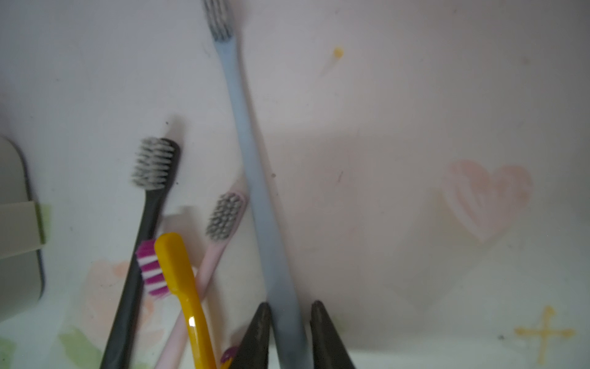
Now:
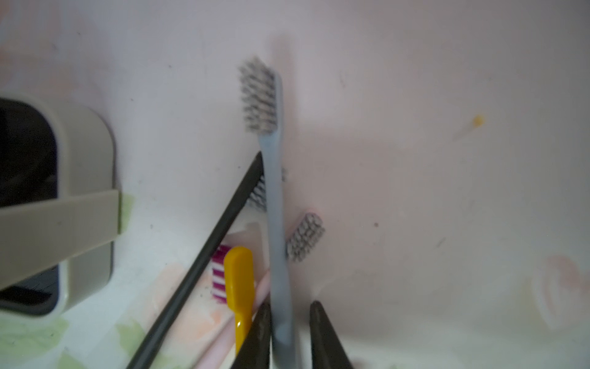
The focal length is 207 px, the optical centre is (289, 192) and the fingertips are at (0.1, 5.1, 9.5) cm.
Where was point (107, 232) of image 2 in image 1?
[30, 241]
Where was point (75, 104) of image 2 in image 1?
out of view
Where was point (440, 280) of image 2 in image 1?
[354, 216]
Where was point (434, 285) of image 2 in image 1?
[351, 222]
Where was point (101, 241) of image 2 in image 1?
[25, 248]
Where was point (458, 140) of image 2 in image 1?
[326, 74]
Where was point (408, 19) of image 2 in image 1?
out of view
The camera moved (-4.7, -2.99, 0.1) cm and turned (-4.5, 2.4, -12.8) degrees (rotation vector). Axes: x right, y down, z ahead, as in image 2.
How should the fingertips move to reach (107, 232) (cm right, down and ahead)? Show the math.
Same point in image 1: (30, 241)
Lens distortion: small
Without the rotation = (30, 241) rotated by (4.5, -2.4, 12.8) degrees = (5, 164)
Parallax in x = 5 − 107 = -102 px
Pixels from centre = 5 − 289 = -284 px
Depth = (focal length × move right − pixels from centre × move ahead) ÷ parallax = (207 × (-4.7) − (-284) × 0.1) ÷ (-102) = (-972.9 − (-28.4)) ÷ (-102) = -944.5 ÷ (-102) = 9.3 cm
Right of the camera ≈ -8.2 cm
Down from the camera ≈ 1.6 cm
Offset = (right, down, depth) − fingertips = (-8.2, 1.6, 9.3) − (0.1, 5.1, 9.5) = (-8.3, -3.5, -0.2) cm
Would closing now pinch that exact spot? no
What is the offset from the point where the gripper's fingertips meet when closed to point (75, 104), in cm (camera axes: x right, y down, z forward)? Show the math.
Same point in image 1: out of view, so can't triangulate
Depth ≈ 8.1 cm
Right of the camera ≈ -8.4 cm
Down from the camera ≈ -3.2 cm
Offset = (right, down, depth) − fingertips = (-8.4, -3.2, 8.1) − (0.1, 5.1, 9.5) = (-8.5, -8.3, -1.4) cm
Would closing now pinch that exact spot? no
